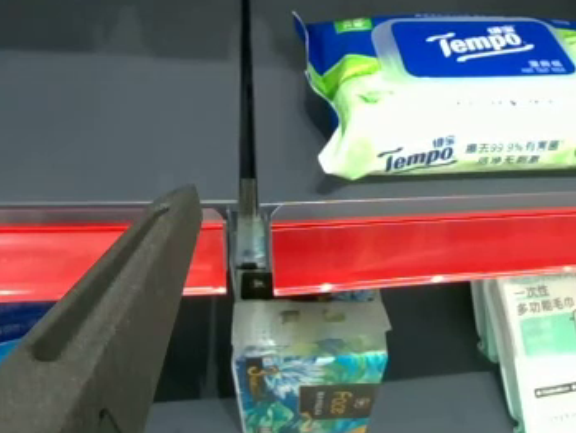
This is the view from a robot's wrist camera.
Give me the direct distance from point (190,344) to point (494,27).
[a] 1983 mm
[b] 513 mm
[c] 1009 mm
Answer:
[b]
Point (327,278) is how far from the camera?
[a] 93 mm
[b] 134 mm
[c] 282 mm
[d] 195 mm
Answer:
[c]
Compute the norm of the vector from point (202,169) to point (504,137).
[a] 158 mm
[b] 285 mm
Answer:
[a]
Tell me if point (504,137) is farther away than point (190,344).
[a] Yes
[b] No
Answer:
[b]
